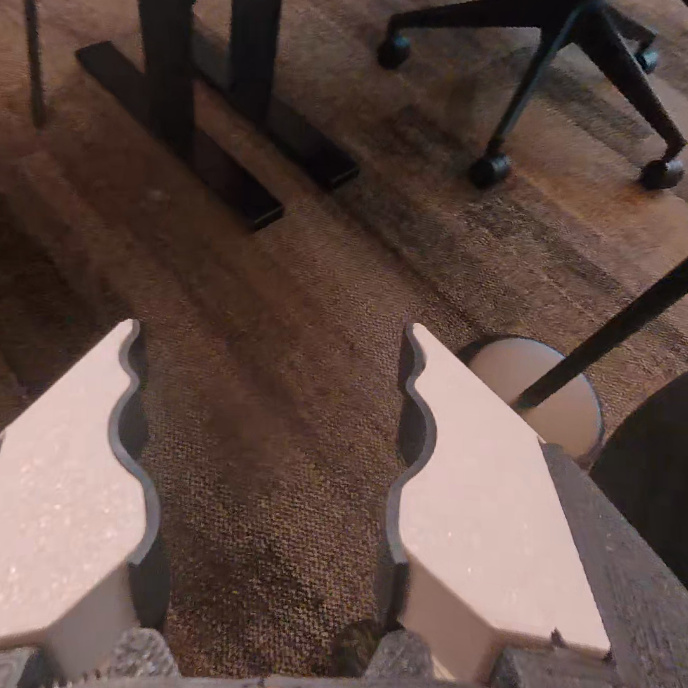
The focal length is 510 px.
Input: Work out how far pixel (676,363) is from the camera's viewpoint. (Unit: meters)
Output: 0.953 m, roughly.
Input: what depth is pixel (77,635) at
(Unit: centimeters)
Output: 5.7 cm, roughly.
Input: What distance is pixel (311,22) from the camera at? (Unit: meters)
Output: About 1.257 m from the camera.
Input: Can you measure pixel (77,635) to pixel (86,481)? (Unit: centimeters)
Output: My estimate is 2.5 cm.
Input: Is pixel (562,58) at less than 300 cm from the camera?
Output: Yes
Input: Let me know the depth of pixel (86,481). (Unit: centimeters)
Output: About 7.6 cm from the camera.
